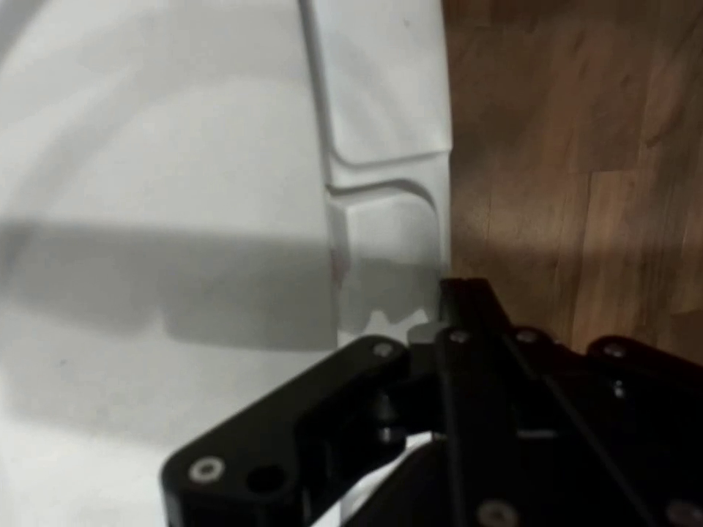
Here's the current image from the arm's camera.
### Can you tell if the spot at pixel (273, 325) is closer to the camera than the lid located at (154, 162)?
No.

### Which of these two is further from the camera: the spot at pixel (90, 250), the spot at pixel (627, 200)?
The more distant is the spot at pixel (627, 200).

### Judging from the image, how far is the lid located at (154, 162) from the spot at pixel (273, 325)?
It comes to 2 in.

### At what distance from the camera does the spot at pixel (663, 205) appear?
Maybe 39 in.

